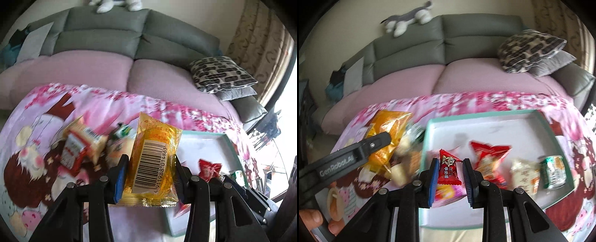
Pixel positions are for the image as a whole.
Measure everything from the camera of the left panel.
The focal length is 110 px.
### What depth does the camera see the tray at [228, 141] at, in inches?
12.9 in

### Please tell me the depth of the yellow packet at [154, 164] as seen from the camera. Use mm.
96 mm

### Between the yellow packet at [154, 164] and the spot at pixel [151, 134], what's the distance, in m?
0.030 m

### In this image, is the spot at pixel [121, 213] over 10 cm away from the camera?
yes

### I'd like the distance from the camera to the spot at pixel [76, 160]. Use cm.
16.2 cm

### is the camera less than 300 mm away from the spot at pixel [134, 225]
yes

